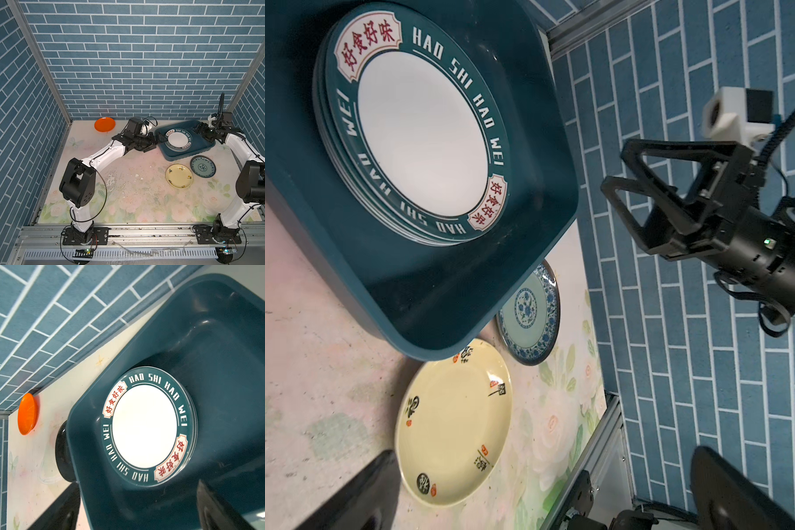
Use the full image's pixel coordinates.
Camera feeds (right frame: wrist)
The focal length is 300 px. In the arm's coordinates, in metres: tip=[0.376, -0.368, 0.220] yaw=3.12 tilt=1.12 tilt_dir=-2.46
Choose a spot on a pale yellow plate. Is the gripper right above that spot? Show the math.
Pale yellow plate: pixel (455, 422)
Going straight down, the gripper lands at: (285, 399)
Offset right in the picture ~ 0.149 m
Offset up in the picture ~ -0.046 m
Picture right, in the arm's axes = (cos(yaw), sin(yaw)) = (cos(3.12), sin(3.12)) = (-1.000, 0.022)
Picture up, in the arm's axes = (-sin(yaw), cos(yaw)) = (-0.022, -1.000)
Move = offset right * picture right + offset up * picture up = 0.149 * (-1.000, 0.022) + (-0.046) * (-0.022, -1.000) = (-0.148, 0.049) m
Goal = tip + move = (0.376, -0.368) + (-0.148, 0.049) = (0.228, -0.319) m
Distance to move = sqrt((-0.148)**2 + 0.049**2) = 0.156 m
Lined up (within 0.02 m)? 0.156 >= 0.02, so no
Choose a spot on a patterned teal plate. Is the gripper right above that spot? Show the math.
Patterned teal plate: pixel (529, 316)
Going straight down, the gripper lands at: (285, 399)
Offset right in the picture ~ 0.276 m
Offset up in the picture ~ 0.066 m
Picture right, in the arm's axes = (cos(yaw), sin(yaw)) = (cos(3.12), sin(3.12)) = (-1.000, 0.022)
Picture up, in the arm's axes = (-sin(yaw), cos(yaw)) = (-0.022, -1.000)
Move = offset right * picture right + offset up * picture up = 0.276 * (-1.000, 0.022) + 0.066 * (-0.022, -1.000) = (-0.277, -0.060) m
Goal = tip + move = (0.376, -0.368) + (-0.277, -0.060) = (0.099, -0.428) m
Distance to move = sqrt((-0.277)**2 + (-0.060)**2) = 0.283 m
Lined up (within 0.02 m)? 0.283 >= 0.02, so no
